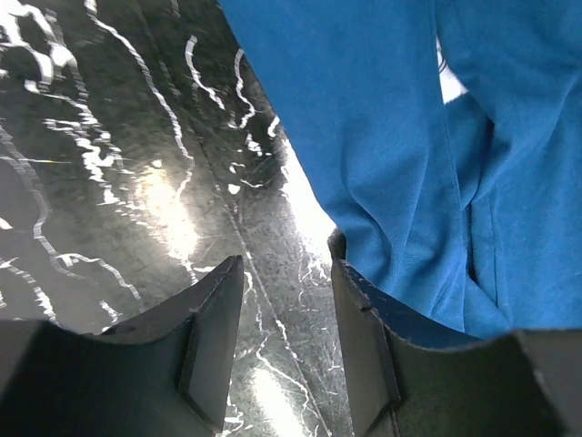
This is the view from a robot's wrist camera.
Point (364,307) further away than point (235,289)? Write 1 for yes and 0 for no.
0

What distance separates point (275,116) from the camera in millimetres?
Around 216mm

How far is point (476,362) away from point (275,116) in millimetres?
Around 194mm

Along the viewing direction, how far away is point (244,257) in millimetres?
Around 244mm

